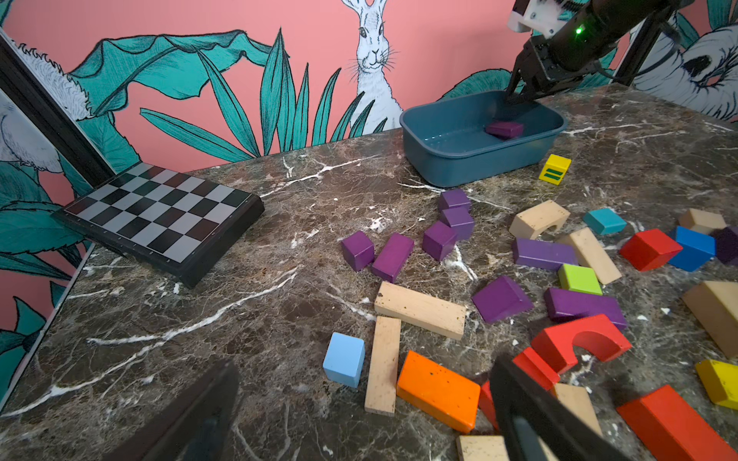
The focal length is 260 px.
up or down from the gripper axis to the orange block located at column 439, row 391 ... Down.
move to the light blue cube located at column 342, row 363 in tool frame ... 0.017 m to the left; 0.107 m down; 0.081 m forward.
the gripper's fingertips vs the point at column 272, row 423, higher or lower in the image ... Higher.
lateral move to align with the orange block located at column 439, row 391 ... 0.060 m to the right.
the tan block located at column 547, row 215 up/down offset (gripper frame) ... 0.047 m down.
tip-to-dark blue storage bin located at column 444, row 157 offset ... 0.115 m to the right; 0.003 m up; 0.298 m forward.
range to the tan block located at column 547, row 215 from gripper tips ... 0.324 m.
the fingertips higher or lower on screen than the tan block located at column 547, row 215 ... Lower.
